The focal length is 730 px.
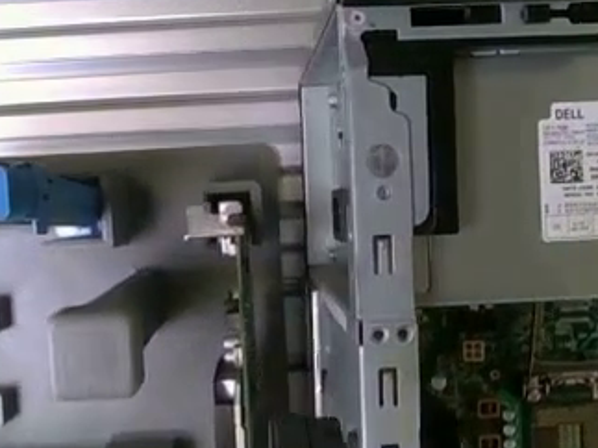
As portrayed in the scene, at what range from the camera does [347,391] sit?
0.240m

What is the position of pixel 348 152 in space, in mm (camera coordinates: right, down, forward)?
(14, -21, 214)

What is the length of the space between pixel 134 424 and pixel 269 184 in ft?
0.461

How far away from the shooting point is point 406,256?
0.690 ft

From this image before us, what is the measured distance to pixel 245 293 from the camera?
0.301m

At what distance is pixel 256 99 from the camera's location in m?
0.376

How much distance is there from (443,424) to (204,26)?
235mm

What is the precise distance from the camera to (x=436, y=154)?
0.213 meters

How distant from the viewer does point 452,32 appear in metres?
0.215

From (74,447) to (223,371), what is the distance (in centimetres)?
11.2

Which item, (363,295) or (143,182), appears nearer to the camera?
(363,295)

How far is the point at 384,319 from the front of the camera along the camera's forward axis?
210 mm

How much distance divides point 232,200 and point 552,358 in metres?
0.181

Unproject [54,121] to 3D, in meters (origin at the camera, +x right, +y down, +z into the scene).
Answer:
(-0.126, -0.053, 0.370)

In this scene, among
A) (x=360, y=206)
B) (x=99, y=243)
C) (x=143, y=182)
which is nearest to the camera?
(x=360, y=206)

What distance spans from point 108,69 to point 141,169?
5.5cm

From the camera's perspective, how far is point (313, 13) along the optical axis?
37.7 centimetres

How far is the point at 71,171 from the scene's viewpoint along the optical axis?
0.366m

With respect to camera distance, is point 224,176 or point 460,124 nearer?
point 460,124

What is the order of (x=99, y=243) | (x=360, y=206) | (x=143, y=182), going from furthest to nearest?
1. (x=143, y=182)
2. (x=99, y=243)
3. (x=360, y=206)

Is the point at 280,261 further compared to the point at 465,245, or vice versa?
the point at 280,261

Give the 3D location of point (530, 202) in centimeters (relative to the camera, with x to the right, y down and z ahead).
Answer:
(7.1, -0.7, 22.8)

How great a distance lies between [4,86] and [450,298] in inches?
10.26
